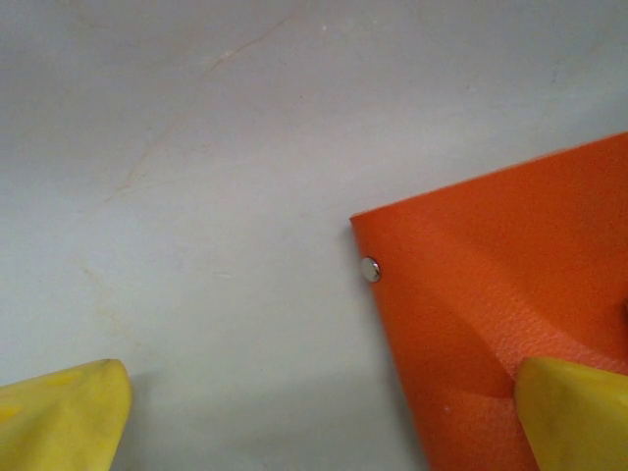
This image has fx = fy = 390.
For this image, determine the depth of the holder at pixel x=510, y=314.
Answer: 3.7 inches
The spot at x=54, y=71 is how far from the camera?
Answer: 4.1 inches
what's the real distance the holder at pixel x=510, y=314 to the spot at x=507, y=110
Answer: 2.2 inches
